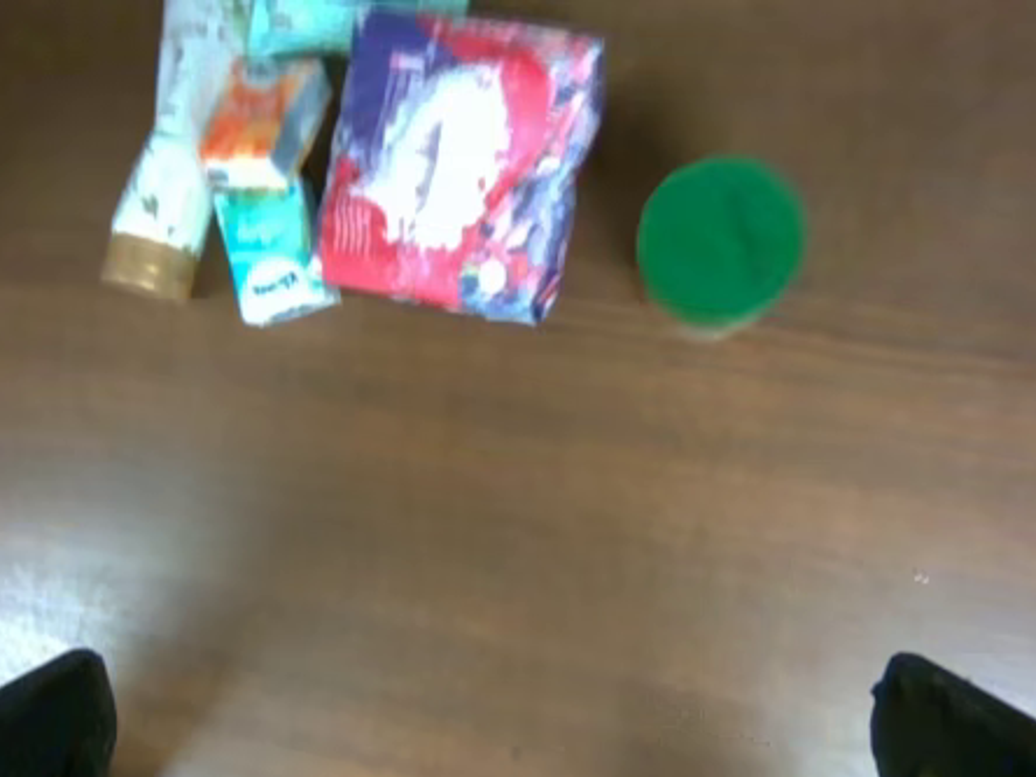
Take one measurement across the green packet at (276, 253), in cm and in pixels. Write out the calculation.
Physical size: about 7.0 cm
Edges: (261, 191), (292, 318)
Size in pixels = sqrt((292 - 261)^2 + (318 - 191)^2) = 131 px
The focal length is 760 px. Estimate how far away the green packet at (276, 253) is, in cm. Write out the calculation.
Depth = focal length * physical size / size in pixels = 760 * 7.0 / 131 = 40.6 cm
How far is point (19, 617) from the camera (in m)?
0.482
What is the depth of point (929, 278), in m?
0.365
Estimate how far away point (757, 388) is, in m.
0.383
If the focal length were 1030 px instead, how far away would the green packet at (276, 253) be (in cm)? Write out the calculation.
Depth = focal length * physical size / size in pixels = 1030 * 7.0 / 131 = 55.0 cm
